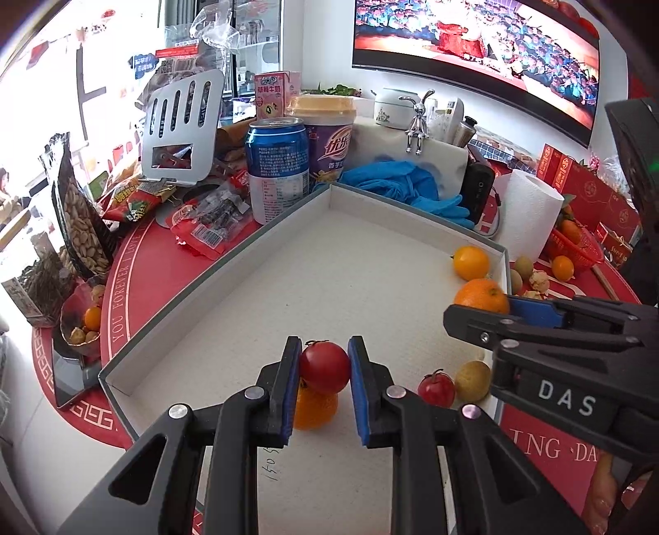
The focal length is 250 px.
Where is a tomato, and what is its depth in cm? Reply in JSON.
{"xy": [323, 361], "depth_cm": 10.6}
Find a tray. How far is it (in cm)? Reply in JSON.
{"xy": [349, 262], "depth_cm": 22.6}
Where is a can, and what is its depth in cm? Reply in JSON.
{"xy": [278, 143], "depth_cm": 20.0}
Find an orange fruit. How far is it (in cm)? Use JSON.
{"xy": [484, 294], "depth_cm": 12.4}
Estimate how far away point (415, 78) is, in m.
1.28
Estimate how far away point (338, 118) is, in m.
0.22
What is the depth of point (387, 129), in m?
0.26
